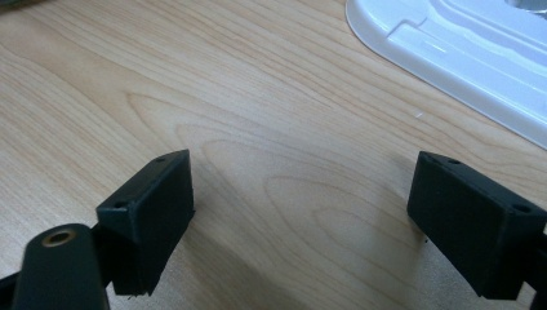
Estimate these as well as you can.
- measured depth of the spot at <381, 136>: 5 inches
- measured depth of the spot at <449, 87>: 5 inches
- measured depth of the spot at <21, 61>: 5 inches
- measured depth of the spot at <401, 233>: 4 inches
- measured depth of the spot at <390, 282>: 4 inches
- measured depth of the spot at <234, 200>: 4 inches
